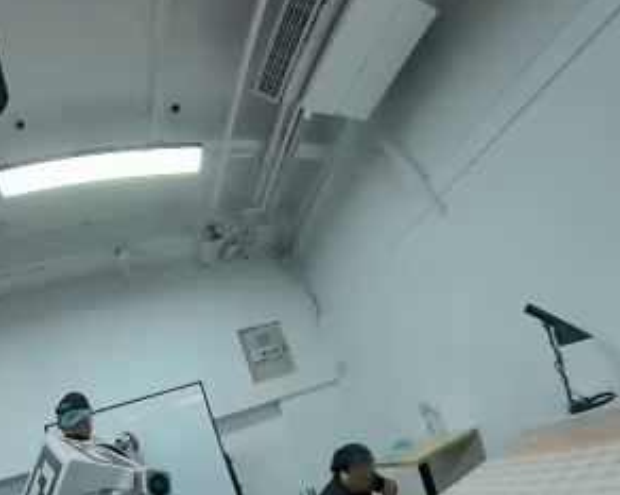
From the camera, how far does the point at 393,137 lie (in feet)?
8.36

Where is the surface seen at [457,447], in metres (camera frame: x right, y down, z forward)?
(1.101, 1.349, 1.864)

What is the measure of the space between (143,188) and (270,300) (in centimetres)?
174.2

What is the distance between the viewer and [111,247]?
277.0 cm

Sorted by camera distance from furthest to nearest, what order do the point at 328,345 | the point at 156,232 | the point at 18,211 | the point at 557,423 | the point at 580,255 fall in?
the point at 328,345 > the point at 156,232 > the point at 18,211 > the point at 580,255 > the point at 557,423

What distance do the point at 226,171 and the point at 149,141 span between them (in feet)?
2.31

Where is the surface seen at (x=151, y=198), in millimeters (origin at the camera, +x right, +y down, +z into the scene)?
(-1451, -516, 2905)

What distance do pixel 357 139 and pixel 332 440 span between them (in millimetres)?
2860

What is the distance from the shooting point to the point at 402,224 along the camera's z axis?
249.3 cm

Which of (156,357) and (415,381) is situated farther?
(156,357)

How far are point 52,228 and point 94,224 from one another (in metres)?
0.40

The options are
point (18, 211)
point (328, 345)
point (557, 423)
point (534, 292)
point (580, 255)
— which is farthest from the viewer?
point (328, 345)

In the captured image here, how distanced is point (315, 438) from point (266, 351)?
3.416 feet

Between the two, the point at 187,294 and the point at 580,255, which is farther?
the point at 187,294

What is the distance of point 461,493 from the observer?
2.532 ft

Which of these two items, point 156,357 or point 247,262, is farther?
point 247,262

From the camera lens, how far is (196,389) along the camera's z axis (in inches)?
85.26

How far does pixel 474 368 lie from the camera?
1899 millimetres

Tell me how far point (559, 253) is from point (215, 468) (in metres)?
2.57

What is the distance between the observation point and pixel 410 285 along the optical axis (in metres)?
2.42

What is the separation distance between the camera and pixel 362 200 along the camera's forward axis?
2.89 metres

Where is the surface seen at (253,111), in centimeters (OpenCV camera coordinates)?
(-44.1, -112.7, 268.1)

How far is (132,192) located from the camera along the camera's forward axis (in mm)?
2757
